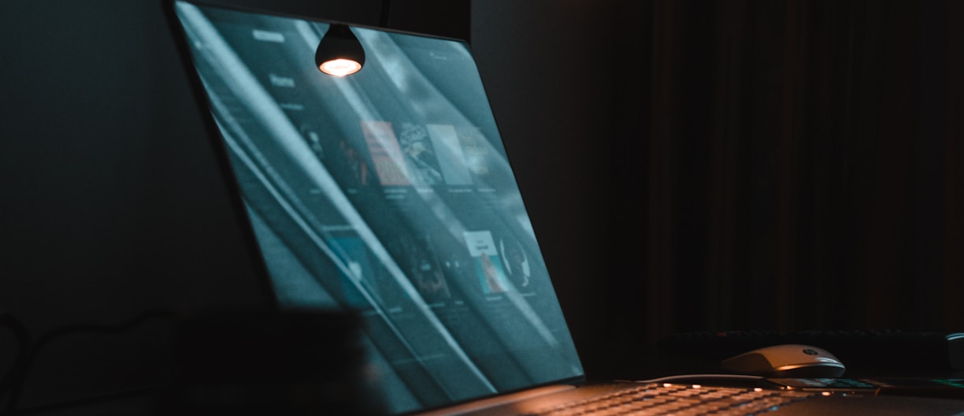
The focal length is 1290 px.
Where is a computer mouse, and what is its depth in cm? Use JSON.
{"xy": [787, 362], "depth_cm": 103.5}
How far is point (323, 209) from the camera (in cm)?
91.5
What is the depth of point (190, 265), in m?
1.212
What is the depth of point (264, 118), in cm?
91.4
